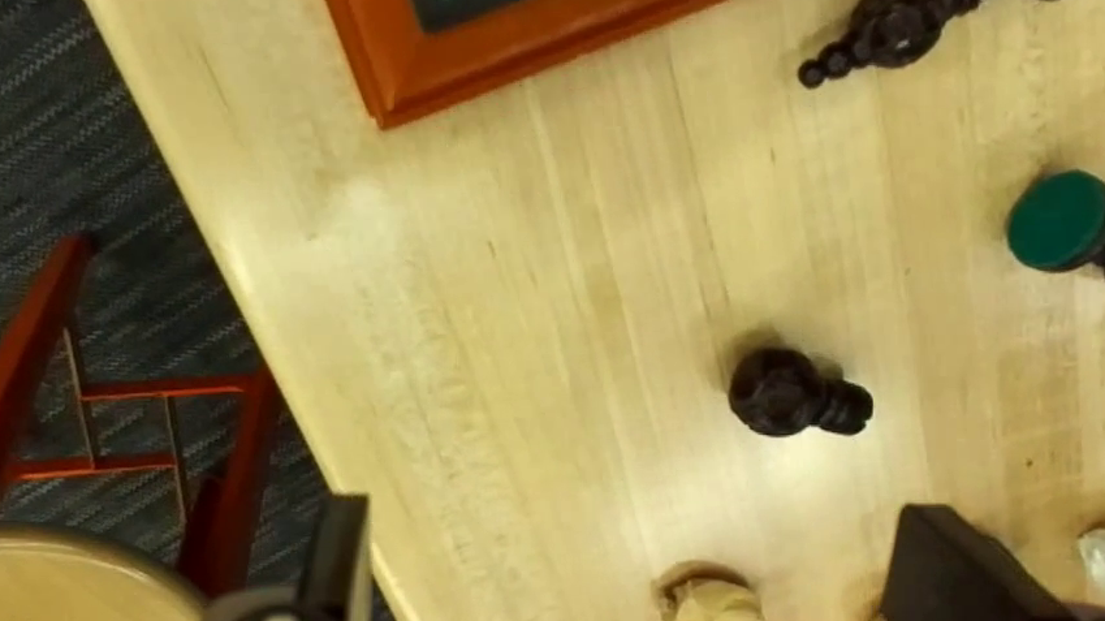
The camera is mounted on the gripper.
**The small dark pawn wider than 4 centimeters?**
nope

**Which way, right or left, should the small dark pawn be shifted to be centred horizontally in the image?**
left

